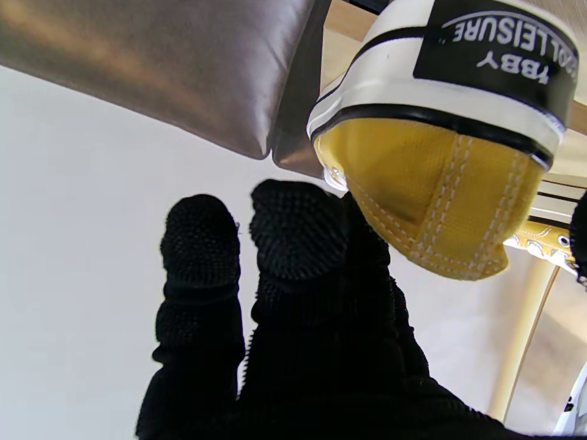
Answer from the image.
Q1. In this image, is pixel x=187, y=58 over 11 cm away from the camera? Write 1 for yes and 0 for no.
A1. 1

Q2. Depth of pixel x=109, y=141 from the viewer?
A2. approx. 24.2 cm

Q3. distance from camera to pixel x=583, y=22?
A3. approx. 25.7 cm

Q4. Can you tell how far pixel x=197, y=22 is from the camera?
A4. approx. 25.0 cm

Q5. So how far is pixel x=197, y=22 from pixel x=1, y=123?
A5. approx. 14.0 cm

